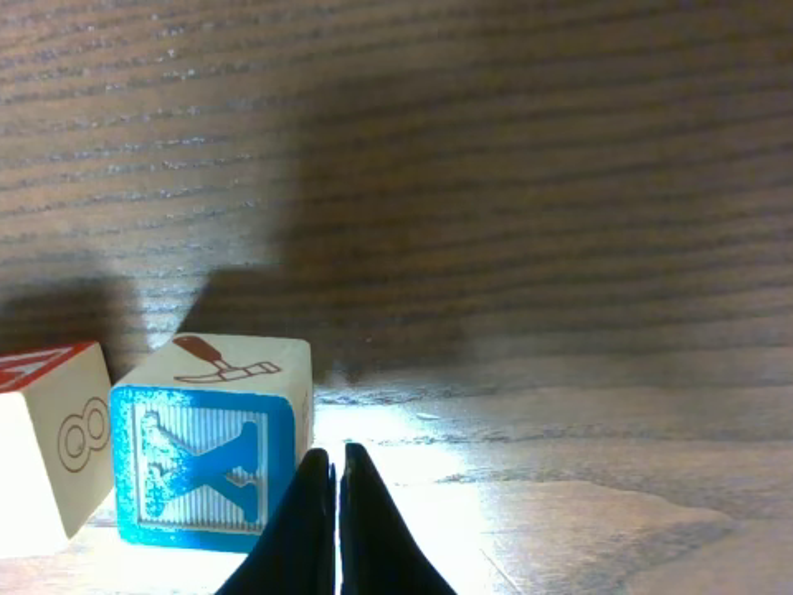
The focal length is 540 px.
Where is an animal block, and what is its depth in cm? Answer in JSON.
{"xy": [212, 404], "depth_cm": 8.6}
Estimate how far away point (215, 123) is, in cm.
10.5
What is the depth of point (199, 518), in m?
0.088
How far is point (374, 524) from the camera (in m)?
0.065
